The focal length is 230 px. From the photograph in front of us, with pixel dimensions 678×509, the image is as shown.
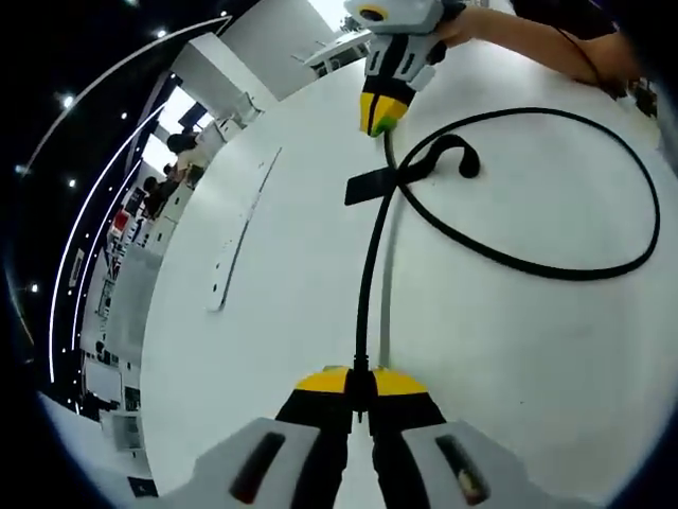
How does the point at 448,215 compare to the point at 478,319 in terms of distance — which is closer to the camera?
the point at 478,319

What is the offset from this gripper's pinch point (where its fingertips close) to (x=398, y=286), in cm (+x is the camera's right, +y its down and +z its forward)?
(3.0, -3.4, 1.6)

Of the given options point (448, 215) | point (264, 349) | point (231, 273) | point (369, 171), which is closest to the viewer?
point (448, 215)

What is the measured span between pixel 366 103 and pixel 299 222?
0.147 meters

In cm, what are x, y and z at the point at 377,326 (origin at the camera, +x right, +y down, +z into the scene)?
(1.3, 4.1, 13.6)

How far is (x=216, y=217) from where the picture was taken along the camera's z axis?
37.3 centimetres

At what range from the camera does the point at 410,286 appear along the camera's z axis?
0.449 feet

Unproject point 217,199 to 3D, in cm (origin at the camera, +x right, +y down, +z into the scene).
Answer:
(-31.8, -13.8, 42.7)

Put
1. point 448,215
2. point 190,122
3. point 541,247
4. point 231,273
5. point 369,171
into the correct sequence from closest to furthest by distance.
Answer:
1. point 541,247
2. point 448,215
3. point 369,171
4. point 231,273
5. point 190,122

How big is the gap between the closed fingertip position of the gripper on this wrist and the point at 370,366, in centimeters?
1.9

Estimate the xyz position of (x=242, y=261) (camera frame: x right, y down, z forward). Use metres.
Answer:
(-0.140, 0.001, 0.249)

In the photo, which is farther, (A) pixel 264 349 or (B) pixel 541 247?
(A) pixel 264 349

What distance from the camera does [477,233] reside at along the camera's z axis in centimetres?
12.8

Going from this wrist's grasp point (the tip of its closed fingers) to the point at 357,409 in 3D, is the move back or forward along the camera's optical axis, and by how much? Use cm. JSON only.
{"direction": "back", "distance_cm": 2.8}

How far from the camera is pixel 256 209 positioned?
28.7 centimetres

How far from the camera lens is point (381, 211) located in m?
0.158

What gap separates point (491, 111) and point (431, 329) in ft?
0.730

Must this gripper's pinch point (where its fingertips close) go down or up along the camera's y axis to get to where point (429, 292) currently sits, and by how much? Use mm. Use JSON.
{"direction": "up", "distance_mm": 31}

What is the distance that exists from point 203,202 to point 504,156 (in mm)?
673

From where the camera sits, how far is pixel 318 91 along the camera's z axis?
1.486 feet

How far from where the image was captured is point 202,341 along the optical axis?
230 millimetres

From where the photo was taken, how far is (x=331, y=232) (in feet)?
0.628

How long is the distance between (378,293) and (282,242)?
0.125 m

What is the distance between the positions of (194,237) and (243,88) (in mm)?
3986

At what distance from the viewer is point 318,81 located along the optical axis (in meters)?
0.538

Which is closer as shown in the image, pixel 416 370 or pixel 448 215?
pixel 416 370
